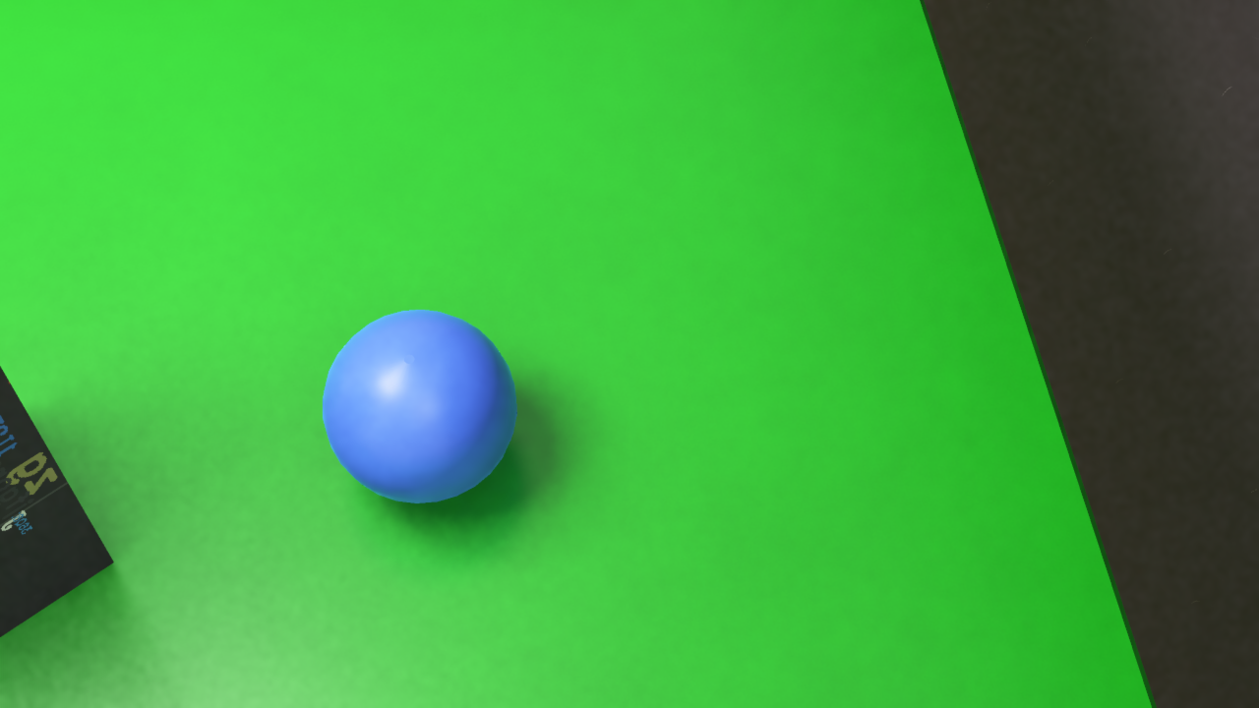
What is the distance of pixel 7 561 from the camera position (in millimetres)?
593

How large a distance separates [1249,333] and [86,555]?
42.4 centimetres

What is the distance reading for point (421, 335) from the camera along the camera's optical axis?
1.982 feet

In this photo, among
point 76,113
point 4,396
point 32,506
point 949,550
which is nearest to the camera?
point 4,396

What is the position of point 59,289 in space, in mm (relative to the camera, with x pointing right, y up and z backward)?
(-182, 21, -680)

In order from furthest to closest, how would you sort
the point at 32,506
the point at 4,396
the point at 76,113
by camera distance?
the point at 76,113 → the point at 32,506 → the point at 4,396

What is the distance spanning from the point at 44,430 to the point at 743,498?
21.6 centimetres

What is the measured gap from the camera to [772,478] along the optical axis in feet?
2.103

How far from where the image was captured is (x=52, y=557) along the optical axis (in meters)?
0.607

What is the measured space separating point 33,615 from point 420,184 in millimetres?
185

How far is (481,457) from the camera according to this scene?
60.8 cm

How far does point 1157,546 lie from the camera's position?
93.7 centimetres

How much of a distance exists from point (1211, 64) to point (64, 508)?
436 millimetres

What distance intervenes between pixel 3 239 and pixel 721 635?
26.9 centimetres

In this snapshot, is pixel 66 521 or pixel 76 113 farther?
pixel 76 113

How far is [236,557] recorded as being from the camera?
63.2 centimetres

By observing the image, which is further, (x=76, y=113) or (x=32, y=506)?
(x=76, y=113)

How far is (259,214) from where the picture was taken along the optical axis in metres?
0.692

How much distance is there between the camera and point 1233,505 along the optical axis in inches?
32.68

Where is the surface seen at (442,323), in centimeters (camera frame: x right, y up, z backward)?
(-5.4, 0.9, -61.1)

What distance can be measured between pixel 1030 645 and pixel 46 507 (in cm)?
28.1

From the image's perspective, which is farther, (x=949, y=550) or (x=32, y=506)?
(x=949, y=550)

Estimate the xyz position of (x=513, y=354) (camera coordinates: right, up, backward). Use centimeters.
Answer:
(-3.6, 0.0, -66.4)
